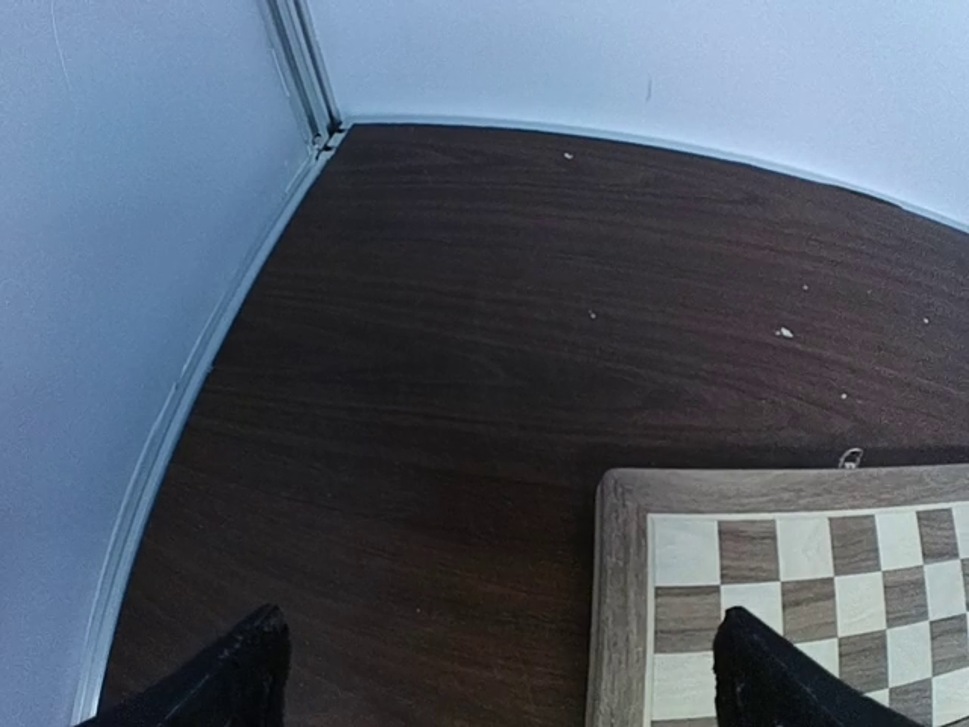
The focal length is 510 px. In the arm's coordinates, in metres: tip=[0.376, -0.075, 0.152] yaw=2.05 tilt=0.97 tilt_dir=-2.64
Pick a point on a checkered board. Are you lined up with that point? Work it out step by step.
Checkered board: pixel (863, 586)
Where the gripper would land, going straight down: (512, 651)
Error right in the image ~ 0.171 m
Error up in the image ~ 0.010 m
Image right, in the arm's axes = (cos(yaw), sin(yaw)) = (cos(2.05), sin(2.05)) = (-0.461, 0.887)
Image up, in the arm's axes = (-sin(yaw), cos(yaw)) = (-0.887, -0.461)
Move = error right * image right + error up * image up = 0.171 * (-0.461, 0.887) + 0.010 * (-0.887, -0.461) = (-0.088, 0.147) m
Goal = tip + move = (0.376, -0.075) + (-0.088, 0.147) = (0.288, 0.072) m
Distance to move = sqrt((-0.088)**2 + 0.147**2) = 0.171 m
Lined up (within 0.02 m)? 0.171 >= 0.02, so no
